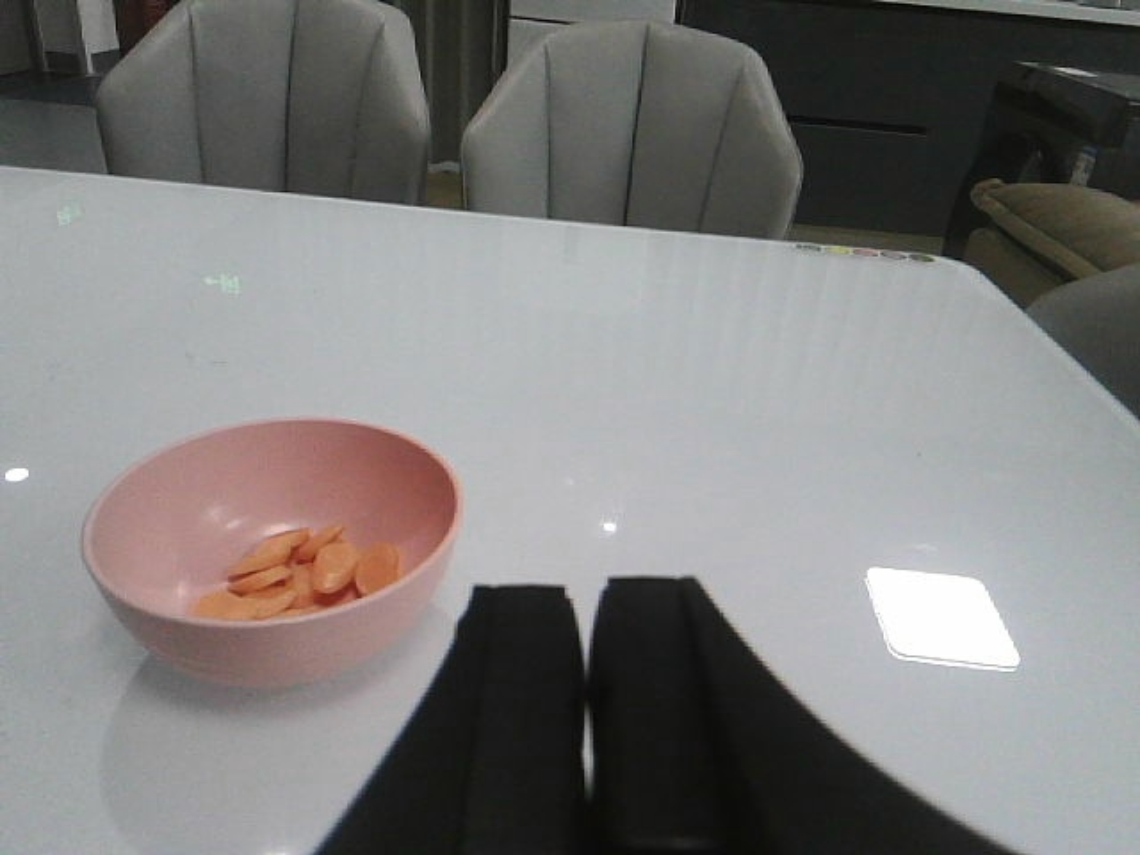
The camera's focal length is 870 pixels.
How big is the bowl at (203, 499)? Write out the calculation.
Real size ≈ 12.3 cm
Opposite edges: (82, 553), (449, 553)
Apparent size = 449 − 82 = 367 px
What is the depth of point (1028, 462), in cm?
53.9
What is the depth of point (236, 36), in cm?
132.1
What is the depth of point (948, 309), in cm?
76.3
